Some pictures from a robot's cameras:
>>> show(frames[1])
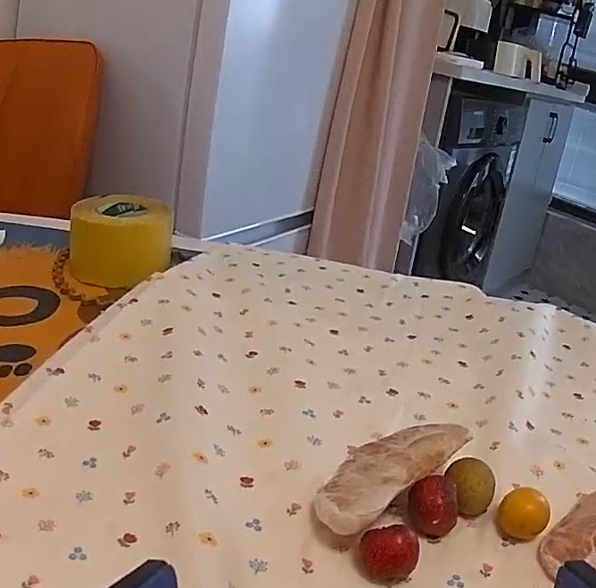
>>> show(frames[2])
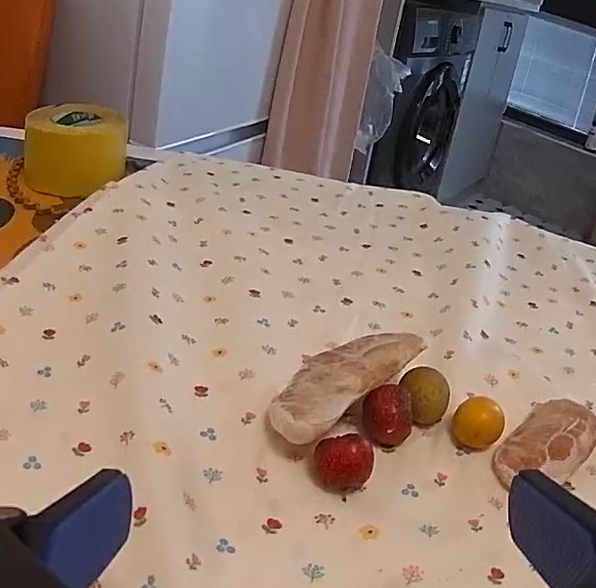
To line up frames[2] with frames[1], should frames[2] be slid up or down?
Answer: down
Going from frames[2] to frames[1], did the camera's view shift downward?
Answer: no
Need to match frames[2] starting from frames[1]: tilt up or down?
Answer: down
